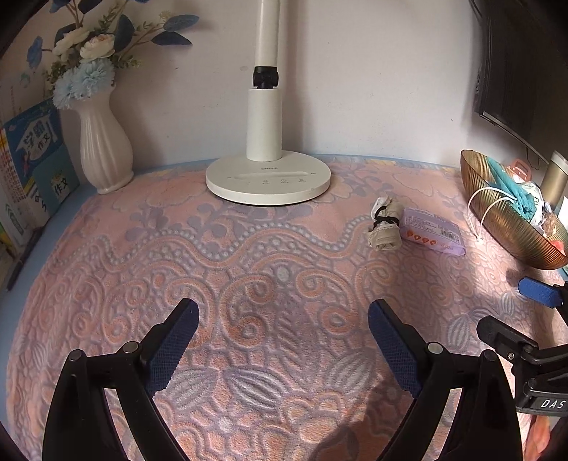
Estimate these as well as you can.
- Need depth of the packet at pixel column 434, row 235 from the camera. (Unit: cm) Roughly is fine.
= 18
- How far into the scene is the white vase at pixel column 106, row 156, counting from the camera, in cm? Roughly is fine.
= 24
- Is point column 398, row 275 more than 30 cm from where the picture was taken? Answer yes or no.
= No
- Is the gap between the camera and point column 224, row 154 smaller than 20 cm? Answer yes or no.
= No
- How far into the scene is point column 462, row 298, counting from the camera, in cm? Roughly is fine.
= 15
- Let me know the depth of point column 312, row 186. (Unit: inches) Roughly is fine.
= 9
